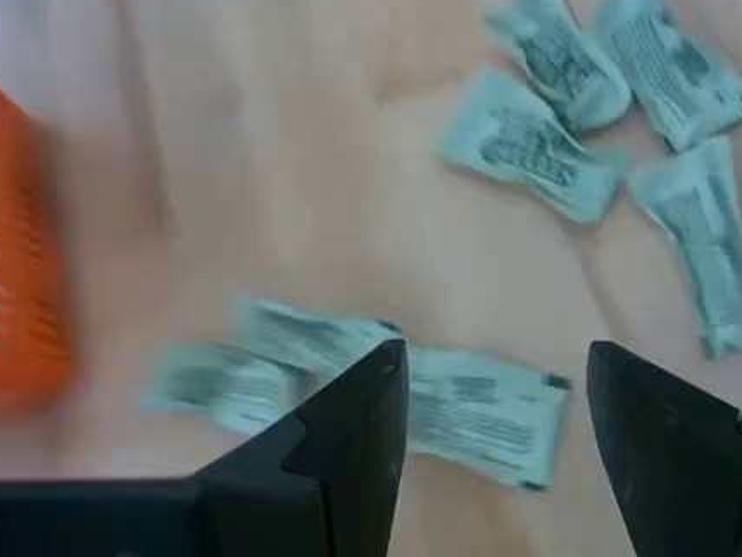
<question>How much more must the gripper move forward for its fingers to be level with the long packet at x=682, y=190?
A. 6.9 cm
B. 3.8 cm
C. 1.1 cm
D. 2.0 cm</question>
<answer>A.</answer>
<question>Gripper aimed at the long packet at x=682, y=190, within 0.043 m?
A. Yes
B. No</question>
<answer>B.</answer>
